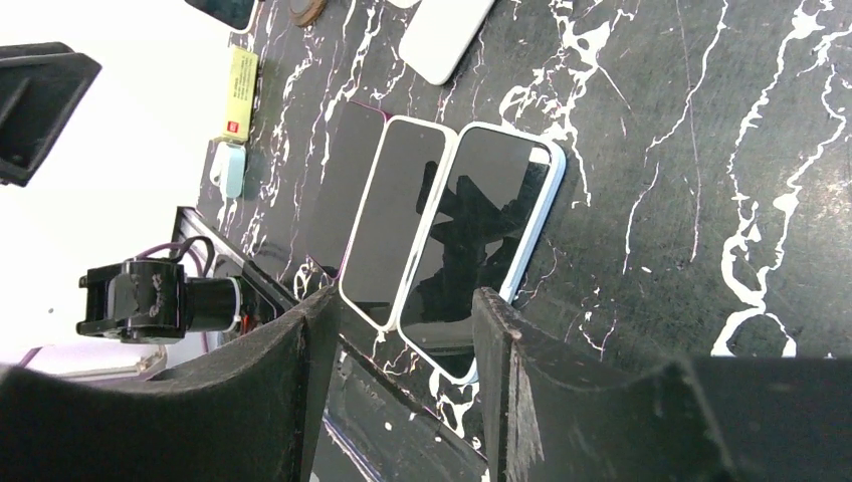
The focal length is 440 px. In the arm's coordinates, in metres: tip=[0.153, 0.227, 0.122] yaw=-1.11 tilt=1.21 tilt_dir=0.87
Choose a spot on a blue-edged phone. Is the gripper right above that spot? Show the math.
Blue-edged phone: at (483, 236)
Where the gripper would land: (569, 301)
Offset right in the image ~ -0.046 m
Offset up in the image ~ 0.040 m
Image right, in the arm's axes = (cos(yaw), sin(yaw)) = (cos(-1.11), sin(-1.11)) = (0.445, -0.896)
Image up, in the arm's axes = (-sin(yaw), cos(yaw)) = (0.896, 0.445)
Move = offset right * image right + offset up * image up = -0.046 * (0.445, -0.896) + 0.040 * (0.896, 0.445) = (0.015, 0.059) m
Target = tip + move = (0.153, 0.227) + (0.015, 0.059) = (0.168, 0.286) m
Length of the move = sqrt(0.015**2 + 0.059**2) = 0.061 m
Lined up (within 0.02 m)? 0.061 >= 0.02, so no
